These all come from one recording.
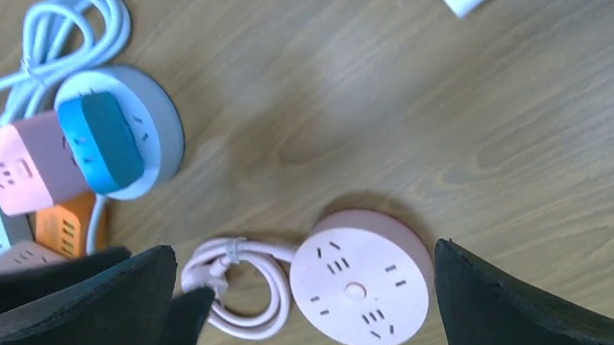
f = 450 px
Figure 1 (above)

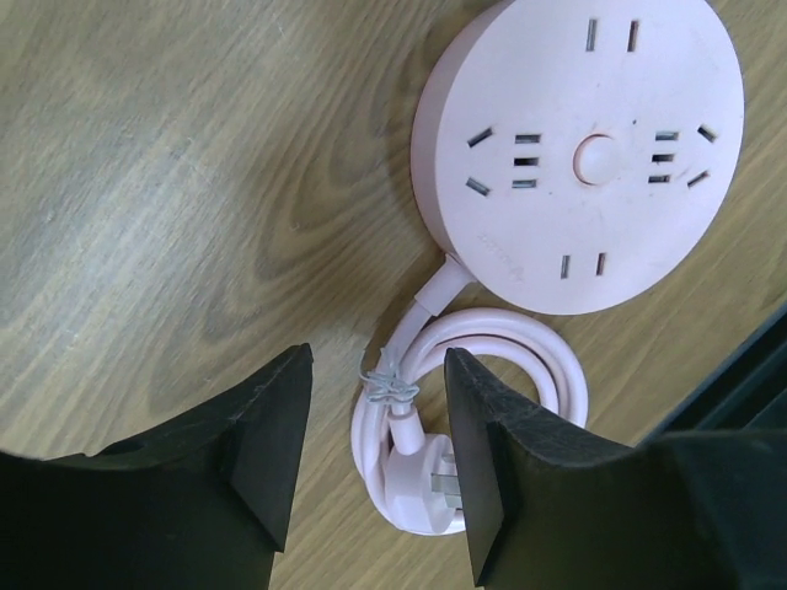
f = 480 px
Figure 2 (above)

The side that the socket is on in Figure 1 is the left.
